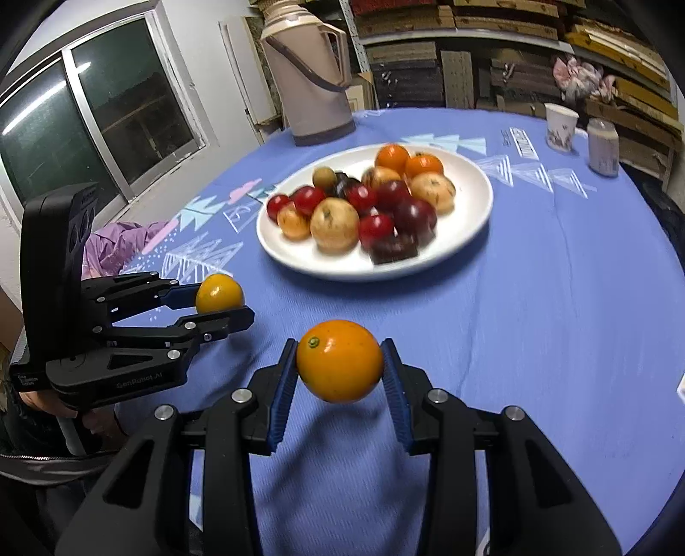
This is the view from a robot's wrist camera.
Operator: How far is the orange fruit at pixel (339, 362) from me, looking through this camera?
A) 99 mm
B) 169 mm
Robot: A
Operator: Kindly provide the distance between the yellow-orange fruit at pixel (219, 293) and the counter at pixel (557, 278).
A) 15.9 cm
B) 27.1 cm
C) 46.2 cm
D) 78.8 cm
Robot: B
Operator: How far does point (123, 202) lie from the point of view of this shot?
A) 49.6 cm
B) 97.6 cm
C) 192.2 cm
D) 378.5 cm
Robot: B
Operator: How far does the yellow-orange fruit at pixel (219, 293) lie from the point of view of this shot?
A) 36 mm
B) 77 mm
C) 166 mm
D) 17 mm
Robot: C
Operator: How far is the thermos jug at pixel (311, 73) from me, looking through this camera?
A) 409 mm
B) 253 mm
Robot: A
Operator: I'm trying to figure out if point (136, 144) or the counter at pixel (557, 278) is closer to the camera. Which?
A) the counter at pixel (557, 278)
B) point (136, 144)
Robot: A
